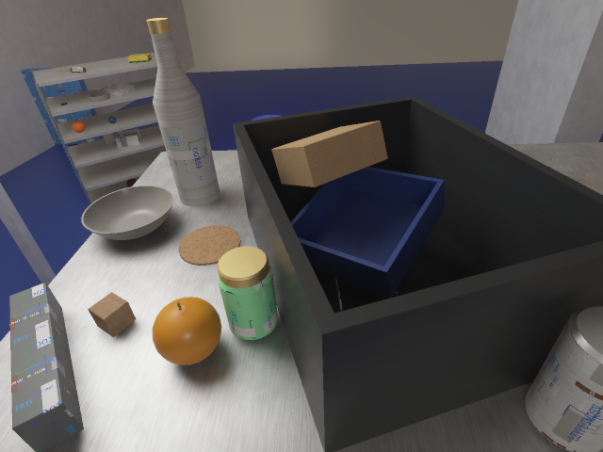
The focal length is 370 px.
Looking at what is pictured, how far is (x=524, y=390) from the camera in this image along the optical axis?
37.3 cm

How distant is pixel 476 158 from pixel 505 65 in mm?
1632

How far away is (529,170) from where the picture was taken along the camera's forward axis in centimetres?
40.5

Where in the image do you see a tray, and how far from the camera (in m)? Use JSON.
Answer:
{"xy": [369, 226], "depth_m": 0.514}

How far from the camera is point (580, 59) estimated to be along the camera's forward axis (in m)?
1.239

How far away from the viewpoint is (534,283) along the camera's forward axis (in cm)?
27.5

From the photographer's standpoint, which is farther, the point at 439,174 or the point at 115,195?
the point at 115,195

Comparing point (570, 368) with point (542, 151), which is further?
point (542, 151)

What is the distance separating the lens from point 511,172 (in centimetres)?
42.9

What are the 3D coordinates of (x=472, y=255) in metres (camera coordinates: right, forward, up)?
(0.244, 0.529, -0.042)

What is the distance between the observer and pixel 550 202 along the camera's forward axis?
387 mm

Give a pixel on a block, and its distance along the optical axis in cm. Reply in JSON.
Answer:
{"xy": [112, 314], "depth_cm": 44.0}

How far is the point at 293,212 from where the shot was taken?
0.650m

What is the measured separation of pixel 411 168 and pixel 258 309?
38.3cm

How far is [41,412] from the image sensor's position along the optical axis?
32.8 cm

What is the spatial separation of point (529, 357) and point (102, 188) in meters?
2.475

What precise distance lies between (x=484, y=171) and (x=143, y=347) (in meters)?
0.470

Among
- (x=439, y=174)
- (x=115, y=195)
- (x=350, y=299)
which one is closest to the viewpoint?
(x=350, y=299)

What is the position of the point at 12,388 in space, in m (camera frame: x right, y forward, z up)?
(-0.271, 0.349, -0.153)

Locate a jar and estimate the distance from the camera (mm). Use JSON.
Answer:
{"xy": [248, 292], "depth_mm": 388}

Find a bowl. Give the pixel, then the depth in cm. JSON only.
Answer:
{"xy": [128, 212], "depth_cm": 66.8}
